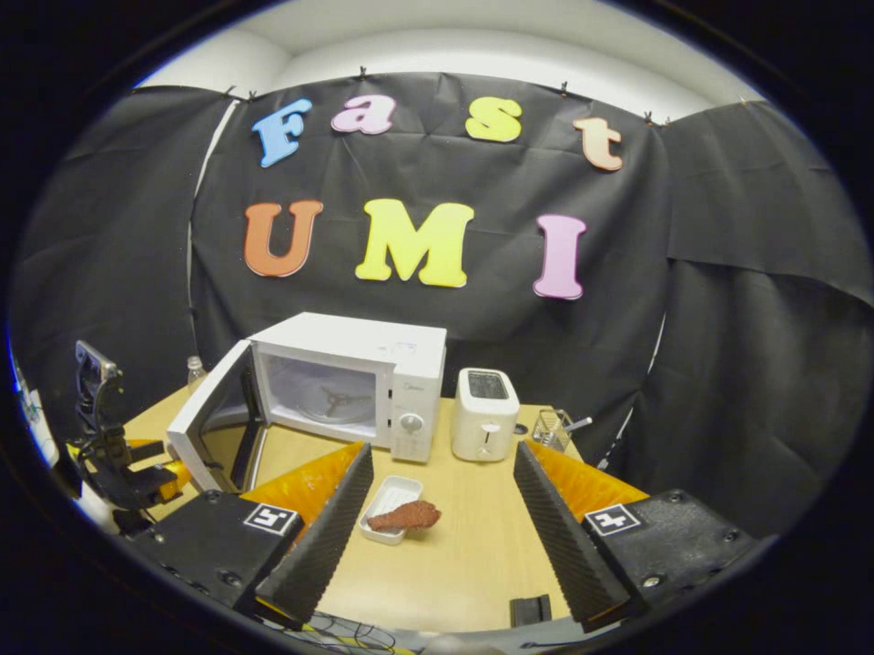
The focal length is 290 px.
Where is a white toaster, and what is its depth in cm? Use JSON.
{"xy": [483, 414], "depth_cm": 55.4}
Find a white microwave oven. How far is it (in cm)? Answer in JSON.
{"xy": [395, 349], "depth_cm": 57.3}
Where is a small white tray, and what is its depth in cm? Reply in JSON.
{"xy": [386, 500], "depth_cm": 43.4}
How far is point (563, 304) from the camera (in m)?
0.887
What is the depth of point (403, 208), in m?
0.869
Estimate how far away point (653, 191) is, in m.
0.701
